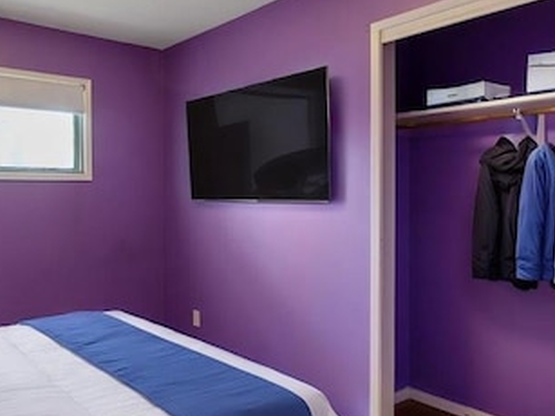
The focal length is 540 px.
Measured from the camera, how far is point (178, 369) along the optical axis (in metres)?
2.03

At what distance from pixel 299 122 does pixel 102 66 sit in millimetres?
1677

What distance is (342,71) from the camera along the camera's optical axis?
9.75 feet

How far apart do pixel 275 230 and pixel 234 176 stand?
0.47 meters

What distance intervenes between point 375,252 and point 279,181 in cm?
75

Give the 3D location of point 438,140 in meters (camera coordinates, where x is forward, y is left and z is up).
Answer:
(3.36, -0.93, 0.40)

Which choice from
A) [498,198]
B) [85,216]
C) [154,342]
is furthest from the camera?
[85,216]

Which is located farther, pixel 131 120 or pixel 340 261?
pixel 131 120

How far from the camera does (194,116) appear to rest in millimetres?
3777

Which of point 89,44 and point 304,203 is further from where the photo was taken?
point 89,44

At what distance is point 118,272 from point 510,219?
8.49ft

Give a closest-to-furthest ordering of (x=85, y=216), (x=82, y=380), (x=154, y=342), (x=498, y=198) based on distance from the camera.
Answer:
(x=82, y=380), (x=154, y=342), (x=498, y=198), (x=85, y=216)

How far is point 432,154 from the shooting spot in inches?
133

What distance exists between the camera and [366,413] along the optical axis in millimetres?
2933

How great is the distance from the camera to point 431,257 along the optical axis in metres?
3.46

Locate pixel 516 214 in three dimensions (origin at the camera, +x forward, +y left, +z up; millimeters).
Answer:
(2923, -1177, -27)

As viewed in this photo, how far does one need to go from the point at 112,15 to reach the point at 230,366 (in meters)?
2.42

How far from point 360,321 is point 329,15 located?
1643 mm

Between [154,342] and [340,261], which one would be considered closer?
[154,342]

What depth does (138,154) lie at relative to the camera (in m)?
4.06

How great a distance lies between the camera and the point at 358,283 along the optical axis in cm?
292

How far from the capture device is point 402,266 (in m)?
3.51

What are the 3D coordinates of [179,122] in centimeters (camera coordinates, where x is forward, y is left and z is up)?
(405, 75, 66)
